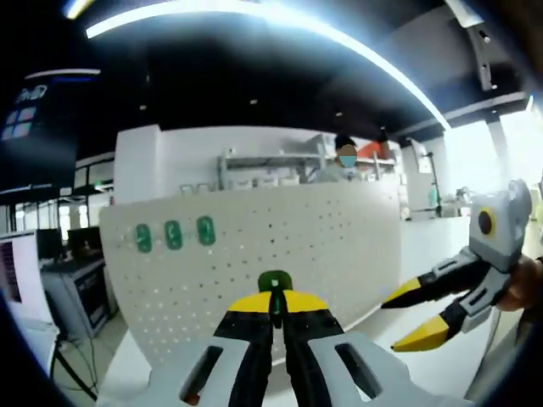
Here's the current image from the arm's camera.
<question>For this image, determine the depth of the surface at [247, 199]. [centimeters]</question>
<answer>28.5 cm</answer>
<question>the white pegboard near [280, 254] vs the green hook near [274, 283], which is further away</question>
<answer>The white pegboard</answer>
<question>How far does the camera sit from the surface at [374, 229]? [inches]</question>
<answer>15.8 in</answer>
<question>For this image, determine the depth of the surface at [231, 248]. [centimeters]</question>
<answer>27.1 cm</answer>
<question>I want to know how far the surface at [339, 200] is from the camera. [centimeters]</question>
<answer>35.8 cm</answer>
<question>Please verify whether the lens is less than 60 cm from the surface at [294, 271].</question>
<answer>Yes</answer>
